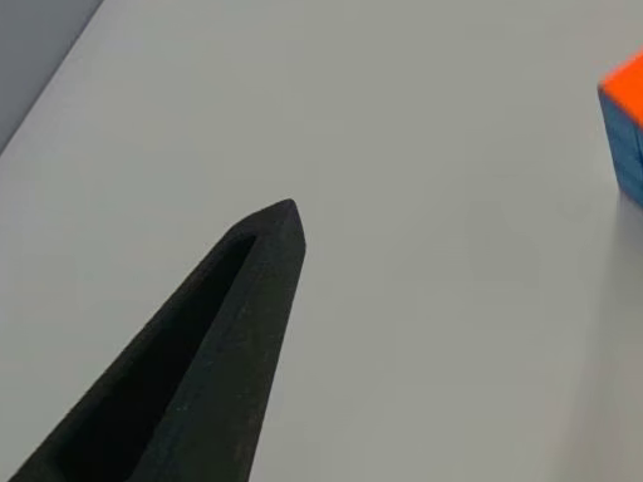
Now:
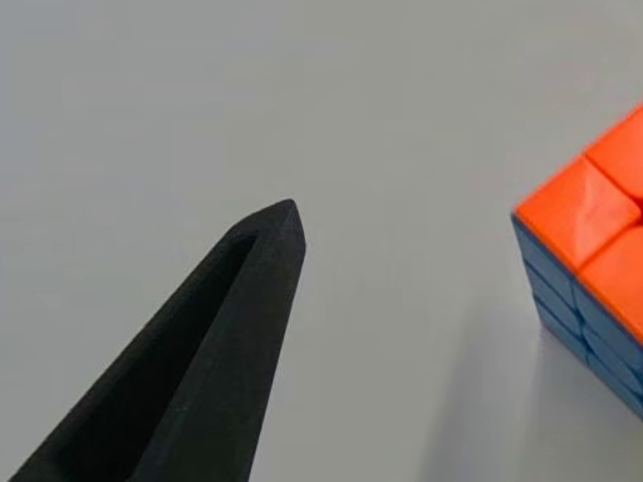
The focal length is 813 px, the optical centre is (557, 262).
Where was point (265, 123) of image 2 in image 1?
[422, 58]
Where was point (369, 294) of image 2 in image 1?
[497, 173]
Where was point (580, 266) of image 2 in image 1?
[642, 117]
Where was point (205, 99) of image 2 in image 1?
[378, 42]
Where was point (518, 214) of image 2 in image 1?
[602, 87]
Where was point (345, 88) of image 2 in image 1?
[481, 32]
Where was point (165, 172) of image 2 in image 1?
[350, 93]
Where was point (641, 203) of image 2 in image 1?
out of view
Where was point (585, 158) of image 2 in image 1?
out of view
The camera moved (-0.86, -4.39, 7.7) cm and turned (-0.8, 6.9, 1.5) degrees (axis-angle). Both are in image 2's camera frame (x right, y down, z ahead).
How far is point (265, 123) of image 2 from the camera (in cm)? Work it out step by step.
Match in image 1: (422, 58)
Lens distortion: small
With the camera's turn undone = (422, 58) rotated by (0.8, -6.9, -1.5) degrees = (312, 45)
Parallax in y = 45 - 123 = -78 px
Pixels from centre = 45 - 262 = -217 px
Depth = (focal length * move down - pixels from centre * move ahead) / parallax = (813 * (-4.39) - (-217) * 7.7) / (-78) = (-3569.07 - (-1670.9)) / (-78) = -1898.17 / (-78) = 24.3 cm
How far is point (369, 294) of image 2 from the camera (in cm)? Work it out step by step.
Match in image 1: (497, 173)
Lens distortion: small
With the camera's turn undone = (497, 173) rotated by (0.8, -6.9, -1.5) degrees = (394, 163)
Parallax in y = 163 - 294 = -131 px
Pixels from centre = 163 - 262 = -99 px
Depth = (focal length * move down - pixels from centre * move ahead) / parallax = (813 * (-4.39) - (-99) * 7.7) / (-131) = (-3569.07 - (-762.3)) / (-131) = -2806.77 / (-131) = 21.4 cm
